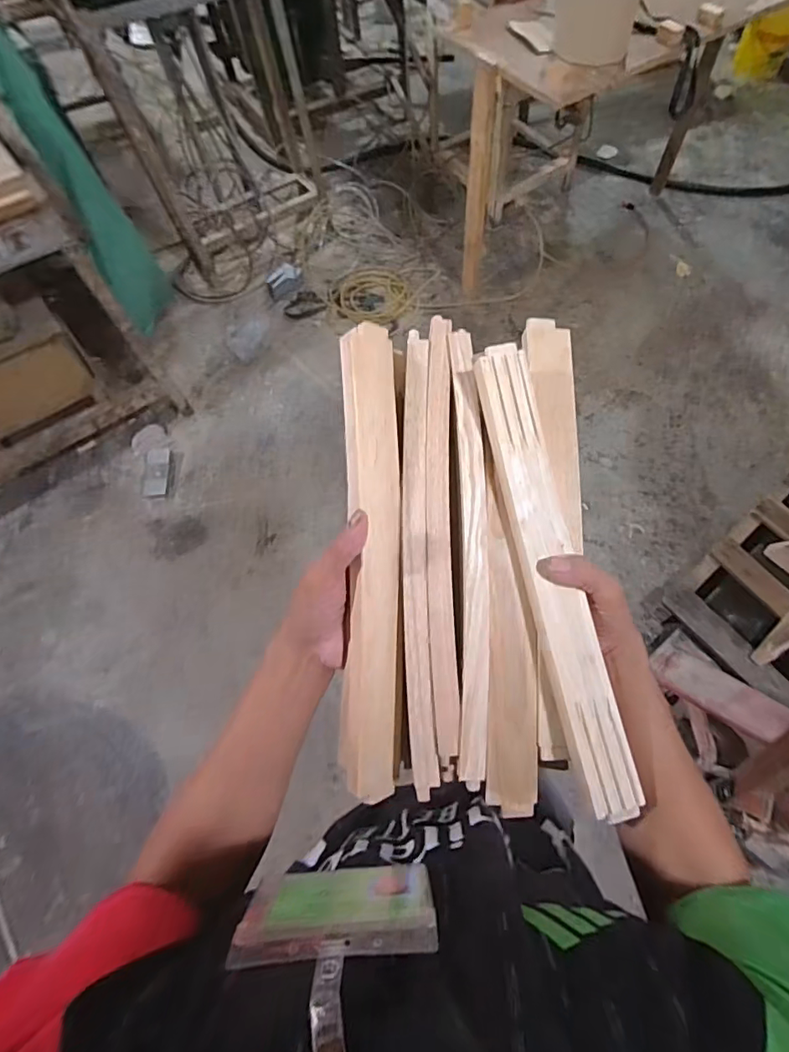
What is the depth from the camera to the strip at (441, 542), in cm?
45.8
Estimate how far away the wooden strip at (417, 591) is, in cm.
45.1
